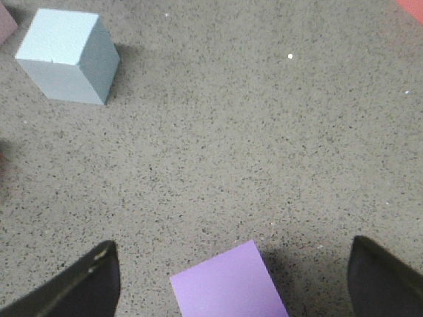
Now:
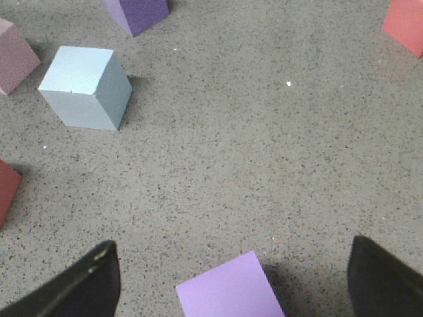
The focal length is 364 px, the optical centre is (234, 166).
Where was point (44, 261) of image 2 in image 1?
[27, 246]
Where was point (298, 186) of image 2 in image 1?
[298, 168]
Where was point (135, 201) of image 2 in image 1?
[125, 182]
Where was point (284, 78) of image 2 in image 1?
[285, 50]
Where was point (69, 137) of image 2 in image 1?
[51, 111]
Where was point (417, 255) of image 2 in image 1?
[421, 242]
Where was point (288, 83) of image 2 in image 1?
[290, 55]
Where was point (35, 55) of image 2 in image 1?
[11, 18]
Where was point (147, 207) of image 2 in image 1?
[138, 188]
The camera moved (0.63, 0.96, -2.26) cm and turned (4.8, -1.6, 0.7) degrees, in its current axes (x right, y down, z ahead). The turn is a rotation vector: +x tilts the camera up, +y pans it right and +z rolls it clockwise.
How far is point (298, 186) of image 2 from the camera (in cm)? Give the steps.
In image 1: (298, 168)
Lens distortion: small
With the camera's turn undone = (298, 168) rotated by (-4.8, 1.6, -0.7) degrees = (309, 198)
Shift in y = 198 - 186 = 12 px
Pixels from centre = 198 - 166 = 32 px
Depth = (focal length × move down - pixels from centre × move ahead) / shift = (364 × 0.96 - 32 × (-2.26)) / 12 = (349.44 - (-72.32)) / 12 = 421.76 / 12 = 35.1 cm
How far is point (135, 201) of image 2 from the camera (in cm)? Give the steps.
In image 1: (125, 182)
Lens distortion: small
With the camera's turn undone = (125, 182) rotated by (-4.8, 1.6, -0.7) degrees = (136, 214)
Shift in y = 214 - 201 = 13 px
Pixels from centre = 214 - 166 = 48 px
Depth = (focal length × move down - pixels from centre × move ahead) / shift = (364 × 0.96 - 48 × (-2.26)) / 13 = (349.44 - (-108.48)) / 13 = 457.92 / 13 = 35.2 cm
